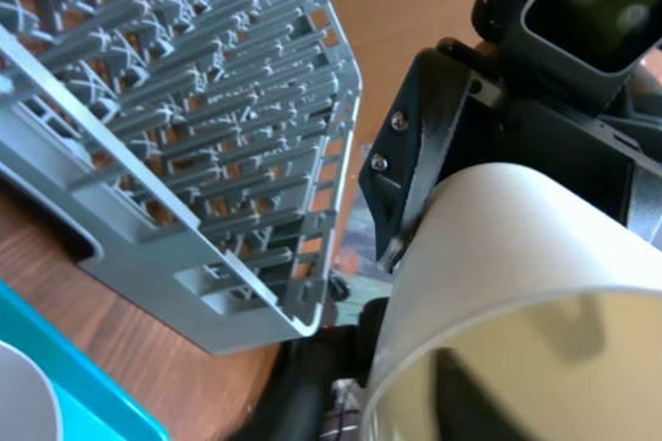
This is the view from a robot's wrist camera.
Left or right of the gripper: the teal tray at (104, 417)?

left

The teal tray at (104, 417): how far above or below the gripper axis, as the wrist camera sees it, in centimeters?

16.6 down

How much more must the gripper move forward for its fingers to be level with the teal tray at (104, 417), in centimeters? Just the number.

11.1

